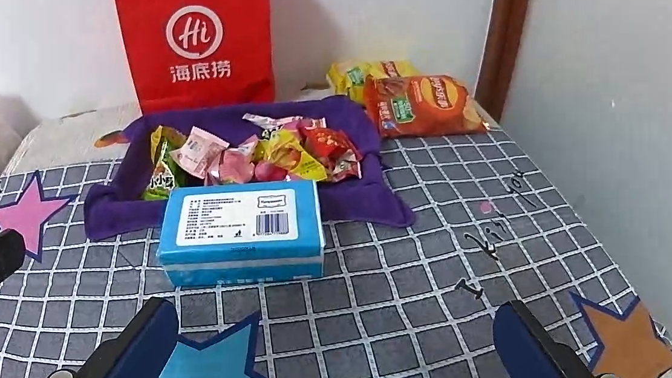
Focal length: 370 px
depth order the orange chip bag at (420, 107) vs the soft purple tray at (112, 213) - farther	orange chip bag
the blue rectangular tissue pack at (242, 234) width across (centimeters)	9.9
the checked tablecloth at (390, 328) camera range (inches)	12.7
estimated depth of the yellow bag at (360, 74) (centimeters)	59.9
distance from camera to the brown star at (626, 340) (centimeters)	29.2
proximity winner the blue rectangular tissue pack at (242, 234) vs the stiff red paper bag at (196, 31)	blue rectangular tissue pack
